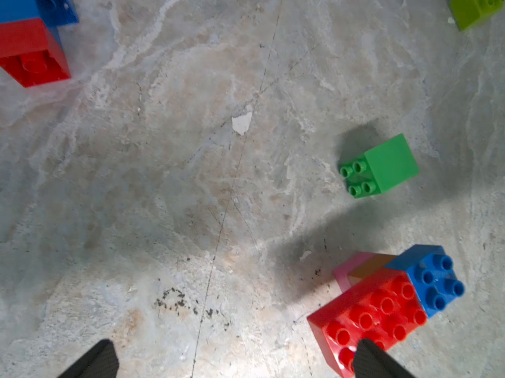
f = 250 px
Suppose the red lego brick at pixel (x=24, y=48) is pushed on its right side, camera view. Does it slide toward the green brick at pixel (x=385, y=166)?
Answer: No
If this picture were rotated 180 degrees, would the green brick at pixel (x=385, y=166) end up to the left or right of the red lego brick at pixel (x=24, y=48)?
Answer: Left
